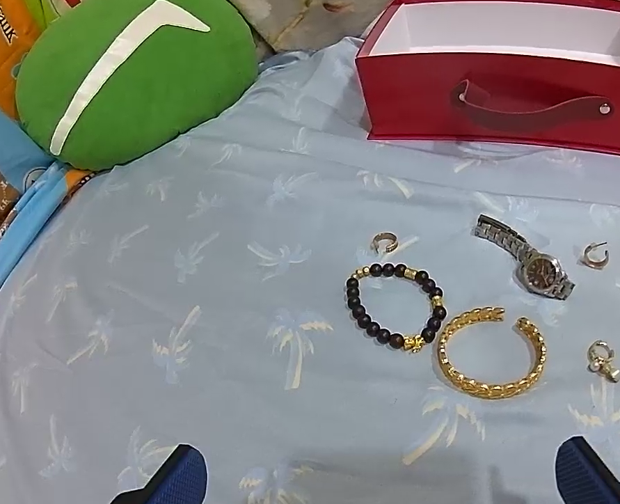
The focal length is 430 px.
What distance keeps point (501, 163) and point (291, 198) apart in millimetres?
184

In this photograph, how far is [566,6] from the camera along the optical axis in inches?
16.56

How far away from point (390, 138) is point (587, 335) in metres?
0.275

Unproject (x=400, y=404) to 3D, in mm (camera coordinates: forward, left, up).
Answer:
(206, -45, -78)

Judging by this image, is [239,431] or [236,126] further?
[236,126]

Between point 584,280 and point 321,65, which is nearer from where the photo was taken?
point 584,280

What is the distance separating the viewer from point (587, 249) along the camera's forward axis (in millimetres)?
236

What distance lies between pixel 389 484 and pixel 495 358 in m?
0.089

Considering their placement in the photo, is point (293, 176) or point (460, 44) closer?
point (293, 176)

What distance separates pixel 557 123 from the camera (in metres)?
0.317

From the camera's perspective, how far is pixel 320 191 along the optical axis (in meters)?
0.361

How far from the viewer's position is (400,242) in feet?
0.970

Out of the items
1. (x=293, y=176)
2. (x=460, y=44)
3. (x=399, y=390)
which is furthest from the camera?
(x=460, y=44)

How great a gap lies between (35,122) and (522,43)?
655 mm

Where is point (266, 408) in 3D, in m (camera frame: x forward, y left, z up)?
(0.224, 0.026, -0.085)

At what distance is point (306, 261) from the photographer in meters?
0.305

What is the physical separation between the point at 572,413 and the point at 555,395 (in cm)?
1.4

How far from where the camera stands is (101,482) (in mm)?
212

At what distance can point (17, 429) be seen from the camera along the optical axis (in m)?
0.259

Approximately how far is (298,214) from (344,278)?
0.288 feet

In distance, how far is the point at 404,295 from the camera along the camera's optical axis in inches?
10.20

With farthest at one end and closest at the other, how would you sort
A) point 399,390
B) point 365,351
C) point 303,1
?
point 303,1 → point 365,351 → point 399,390

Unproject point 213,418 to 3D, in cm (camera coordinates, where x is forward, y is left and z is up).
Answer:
(22.8, 5.8, -9.3)
